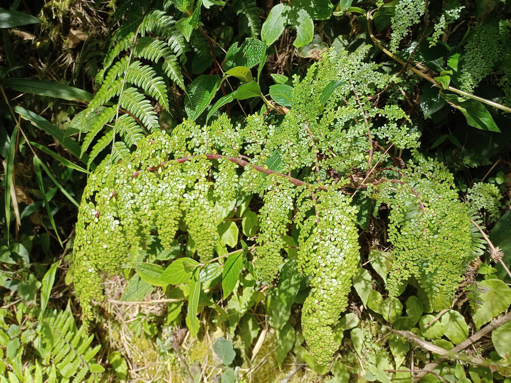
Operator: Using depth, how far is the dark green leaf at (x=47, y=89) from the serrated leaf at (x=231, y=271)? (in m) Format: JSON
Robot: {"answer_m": 0.405}
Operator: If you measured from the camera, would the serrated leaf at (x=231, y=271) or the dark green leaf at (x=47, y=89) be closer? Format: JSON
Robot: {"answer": "serrated leaf"}
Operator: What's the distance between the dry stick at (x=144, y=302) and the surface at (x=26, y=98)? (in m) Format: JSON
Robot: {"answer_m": 0.395}
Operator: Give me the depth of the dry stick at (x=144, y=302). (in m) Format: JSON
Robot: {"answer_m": 0.643}
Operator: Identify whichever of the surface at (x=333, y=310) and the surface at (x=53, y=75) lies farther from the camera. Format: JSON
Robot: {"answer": "surface at (x=53, y=75)"}
